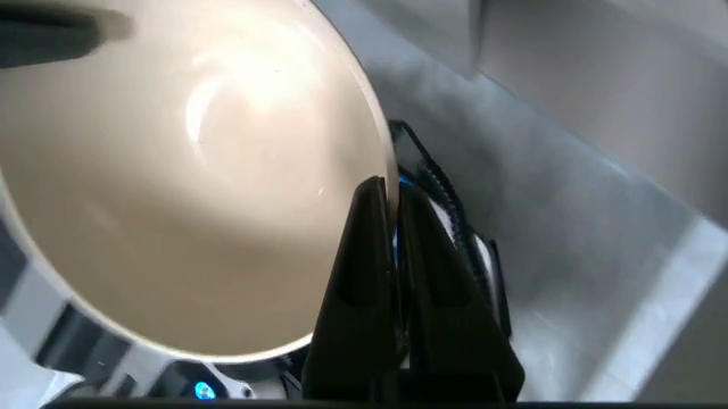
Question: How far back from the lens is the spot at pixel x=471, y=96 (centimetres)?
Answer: About 62.6 cm

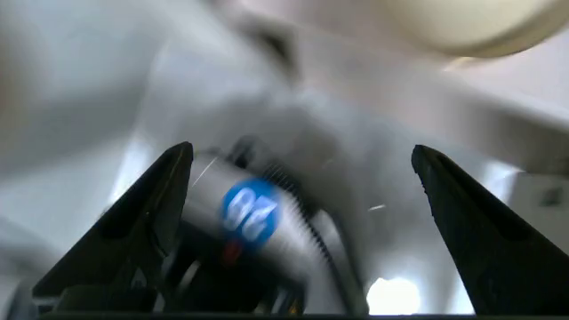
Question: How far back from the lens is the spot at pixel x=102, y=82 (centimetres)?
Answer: About 69.6 cm

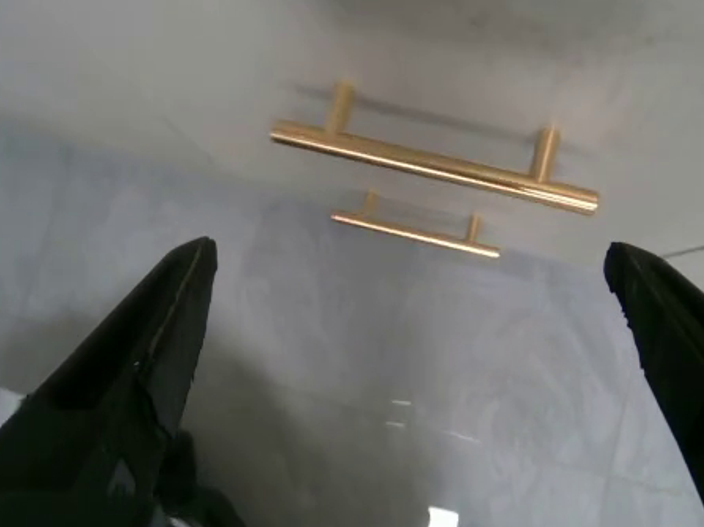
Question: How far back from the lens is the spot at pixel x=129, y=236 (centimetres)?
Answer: About 70.4 cm

